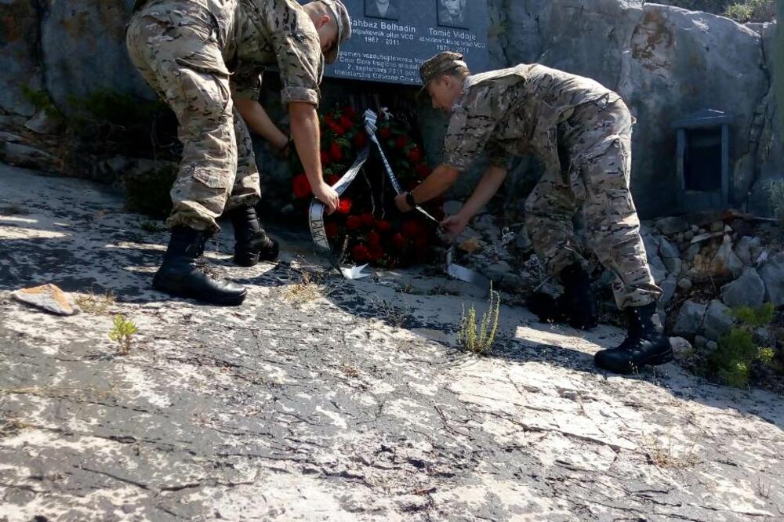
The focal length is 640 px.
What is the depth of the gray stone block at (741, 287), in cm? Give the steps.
Opposite edges: (721, 290), (765, 290)
Actual size: about 28.6 cm
Size in pixels = 765 - 721 = 44 px
Depth = focal length * actual size / size in pixels = 640 * 28.6 / 44 = 416.0 cm
